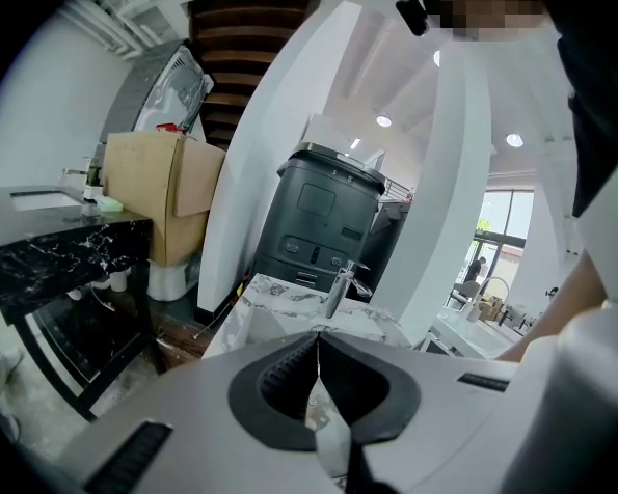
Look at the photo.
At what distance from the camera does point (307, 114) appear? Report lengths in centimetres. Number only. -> 137.5
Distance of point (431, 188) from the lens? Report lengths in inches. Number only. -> 21.4
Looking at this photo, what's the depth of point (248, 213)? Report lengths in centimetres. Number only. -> 86.6
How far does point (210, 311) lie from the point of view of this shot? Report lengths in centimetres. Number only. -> 70.7
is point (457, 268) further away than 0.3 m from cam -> yes
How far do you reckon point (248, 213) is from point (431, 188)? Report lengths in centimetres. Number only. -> 92.0
